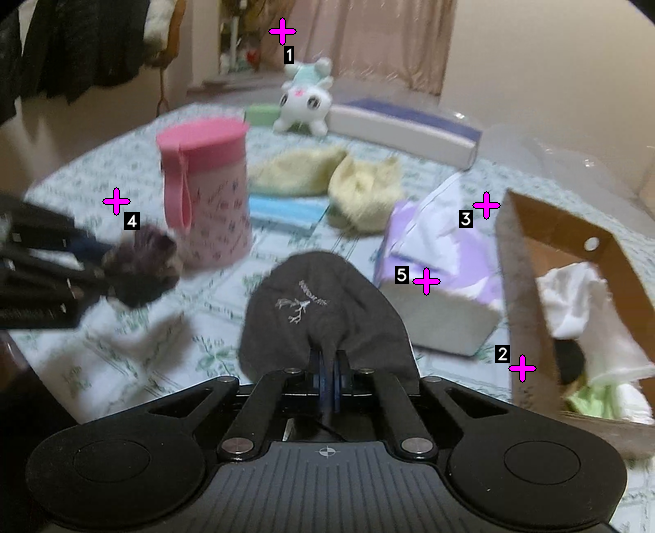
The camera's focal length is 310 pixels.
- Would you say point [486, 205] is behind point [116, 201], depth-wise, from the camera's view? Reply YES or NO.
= YES.
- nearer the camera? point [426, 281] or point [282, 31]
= point [426, 281]
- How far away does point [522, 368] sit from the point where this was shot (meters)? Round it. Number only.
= 0.21
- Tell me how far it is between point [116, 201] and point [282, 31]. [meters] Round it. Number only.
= 2.18
